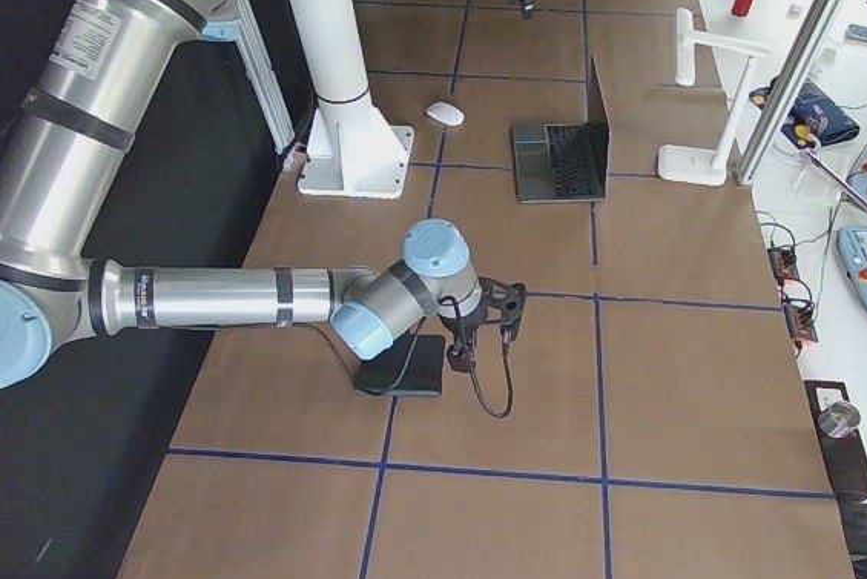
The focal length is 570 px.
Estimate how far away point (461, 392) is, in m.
1.109
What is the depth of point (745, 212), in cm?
139.4
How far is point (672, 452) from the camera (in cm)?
103.9
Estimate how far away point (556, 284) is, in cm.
126.0
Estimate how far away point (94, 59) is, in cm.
52.0
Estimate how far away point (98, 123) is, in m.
0.534
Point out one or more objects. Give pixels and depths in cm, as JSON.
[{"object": "grey laptop", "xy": [570, 160], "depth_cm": 149.5}, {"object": "blue space pattern pouch", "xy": [814, 119], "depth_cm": 171.9}, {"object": "white computer mouse", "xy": [448, 114], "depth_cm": 157.1}, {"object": "white desk lamp", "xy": [675, 165], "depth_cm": 145.4}, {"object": "metal cup", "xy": [841, 418], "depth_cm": 109.2}, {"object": "orange electronics boards", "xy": [800, 315], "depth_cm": 129.0}]
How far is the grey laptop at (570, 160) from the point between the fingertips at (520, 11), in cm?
37.9
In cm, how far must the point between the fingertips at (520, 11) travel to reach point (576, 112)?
33.2
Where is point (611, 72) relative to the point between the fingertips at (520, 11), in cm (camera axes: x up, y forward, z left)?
-1.0, 34.0, -29.5
